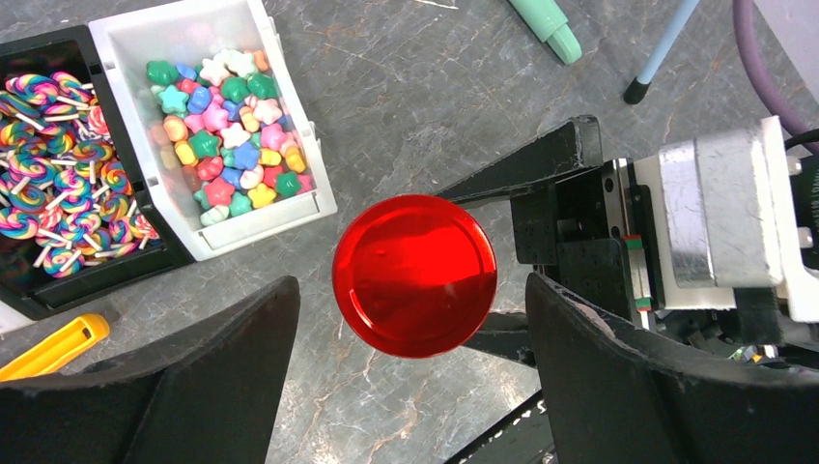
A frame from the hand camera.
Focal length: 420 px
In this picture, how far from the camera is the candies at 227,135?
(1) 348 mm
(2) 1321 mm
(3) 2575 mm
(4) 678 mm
(1) 348 mm
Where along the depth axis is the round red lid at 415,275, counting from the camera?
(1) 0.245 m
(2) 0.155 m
(2) 0.155 m
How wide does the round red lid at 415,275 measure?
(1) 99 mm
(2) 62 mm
(2) 62 mm
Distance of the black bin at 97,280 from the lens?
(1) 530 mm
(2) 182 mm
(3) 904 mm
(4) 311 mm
(4) 311 mm
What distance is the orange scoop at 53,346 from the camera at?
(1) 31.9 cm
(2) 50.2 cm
(1) 31.9 cm
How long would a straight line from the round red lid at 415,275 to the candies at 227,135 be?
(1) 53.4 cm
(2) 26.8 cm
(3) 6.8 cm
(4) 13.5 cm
(2) 26.8 cm
